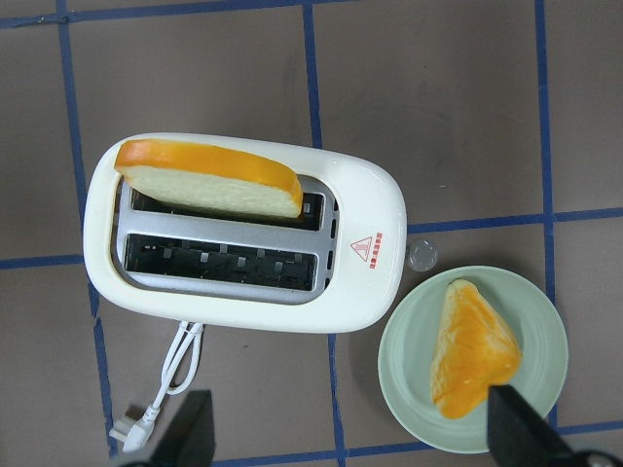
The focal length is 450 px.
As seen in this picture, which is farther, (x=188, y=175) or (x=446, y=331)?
(x=446, y=331)

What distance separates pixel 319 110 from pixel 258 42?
3.60 inches

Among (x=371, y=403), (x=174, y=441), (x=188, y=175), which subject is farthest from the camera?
(x=371, y=403)

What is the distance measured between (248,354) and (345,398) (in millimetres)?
115

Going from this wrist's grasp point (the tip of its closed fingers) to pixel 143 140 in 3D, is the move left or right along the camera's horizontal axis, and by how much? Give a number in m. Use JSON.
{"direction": "left", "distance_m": 0.099}

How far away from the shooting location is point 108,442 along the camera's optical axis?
488 millimetres

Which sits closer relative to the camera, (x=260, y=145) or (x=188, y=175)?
(x=188, y=175)

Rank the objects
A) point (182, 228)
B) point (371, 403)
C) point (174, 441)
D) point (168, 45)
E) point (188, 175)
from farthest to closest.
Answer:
1. point (371, 403)
2. point (168, 45)
3. point (182, 228)
4. point (188, 175)
5. point (174, 441)

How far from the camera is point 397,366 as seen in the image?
1.590 ft

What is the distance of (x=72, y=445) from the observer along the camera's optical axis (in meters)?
0.488

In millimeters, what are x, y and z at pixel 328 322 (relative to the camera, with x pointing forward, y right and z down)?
(313, 10, 61)

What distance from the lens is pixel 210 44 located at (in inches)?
17.97

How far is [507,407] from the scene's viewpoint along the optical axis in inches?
5.13

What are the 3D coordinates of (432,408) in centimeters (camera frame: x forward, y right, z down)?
(49.0, 12.9, 18.9)

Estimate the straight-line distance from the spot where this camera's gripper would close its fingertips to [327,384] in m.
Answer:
0.346

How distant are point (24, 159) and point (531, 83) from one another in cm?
52.7

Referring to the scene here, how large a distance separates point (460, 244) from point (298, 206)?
25.6cm

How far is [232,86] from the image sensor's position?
46.1cm

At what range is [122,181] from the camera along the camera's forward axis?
1.010ft

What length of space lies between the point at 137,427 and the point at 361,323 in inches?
11.58

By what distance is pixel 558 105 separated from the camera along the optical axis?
1.549 ft

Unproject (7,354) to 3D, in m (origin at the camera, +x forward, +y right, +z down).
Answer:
(0.478, -0.325, 0.129)

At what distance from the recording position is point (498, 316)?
1.510 ft

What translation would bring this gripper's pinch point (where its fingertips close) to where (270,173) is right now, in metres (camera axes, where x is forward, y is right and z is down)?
(0.078, -0.035, -0.089)

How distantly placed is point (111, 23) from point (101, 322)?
30.6cm

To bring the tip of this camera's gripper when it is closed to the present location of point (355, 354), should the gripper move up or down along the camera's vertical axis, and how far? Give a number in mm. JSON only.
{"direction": "down", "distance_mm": 73}

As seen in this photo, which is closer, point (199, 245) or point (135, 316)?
point (199, 245)
